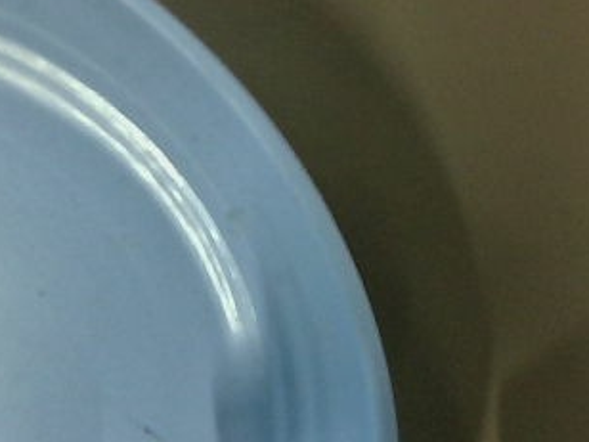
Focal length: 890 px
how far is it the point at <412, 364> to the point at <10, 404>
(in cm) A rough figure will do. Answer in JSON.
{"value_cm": 8}
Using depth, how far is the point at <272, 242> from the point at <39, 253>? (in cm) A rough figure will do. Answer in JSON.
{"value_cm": 4}
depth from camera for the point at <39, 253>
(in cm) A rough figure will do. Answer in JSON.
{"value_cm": 16}
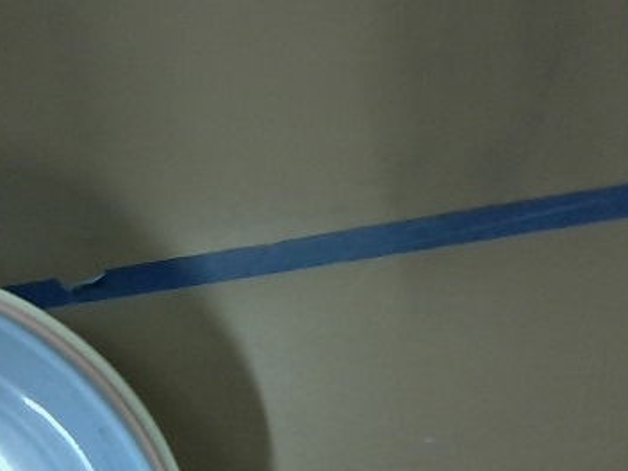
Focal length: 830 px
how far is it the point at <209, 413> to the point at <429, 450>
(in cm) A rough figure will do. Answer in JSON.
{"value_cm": 7}
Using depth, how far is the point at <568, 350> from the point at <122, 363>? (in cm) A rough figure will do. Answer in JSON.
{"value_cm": 14}
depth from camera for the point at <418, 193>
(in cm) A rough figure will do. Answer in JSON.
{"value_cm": 26}
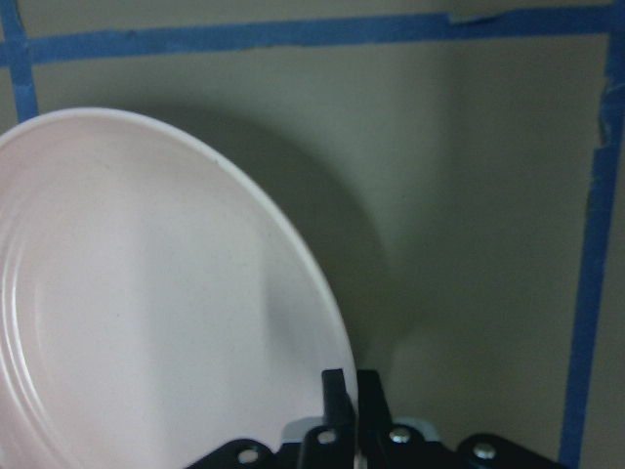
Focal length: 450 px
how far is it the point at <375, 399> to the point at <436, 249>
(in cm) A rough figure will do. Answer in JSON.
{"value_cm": 8}
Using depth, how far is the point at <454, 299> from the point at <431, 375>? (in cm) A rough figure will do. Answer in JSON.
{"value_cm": 4}
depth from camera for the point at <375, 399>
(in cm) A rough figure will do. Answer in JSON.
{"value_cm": 14}
